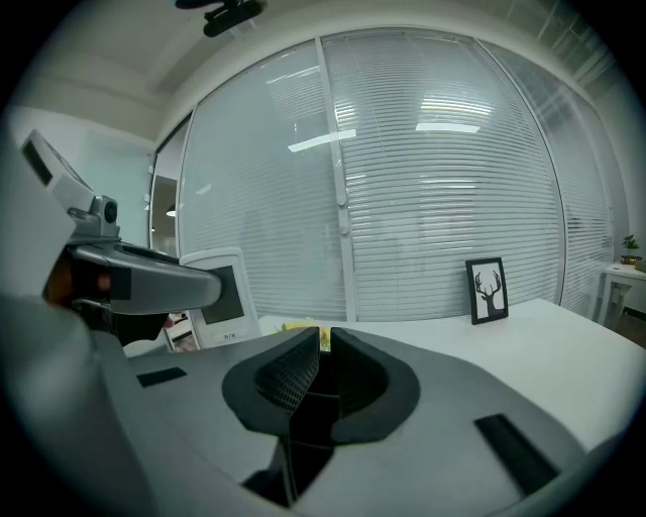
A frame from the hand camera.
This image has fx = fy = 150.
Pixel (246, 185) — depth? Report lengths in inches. 25 in
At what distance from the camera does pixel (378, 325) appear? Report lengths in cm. 49 cm
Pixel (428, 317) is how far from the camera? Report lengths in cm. 46 cm
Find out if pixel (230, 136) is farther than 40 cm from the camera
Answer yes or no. yes
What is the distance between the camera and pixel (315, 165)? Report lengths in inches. 21 in
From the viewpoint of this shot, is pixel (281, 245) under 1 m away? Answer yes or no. yes
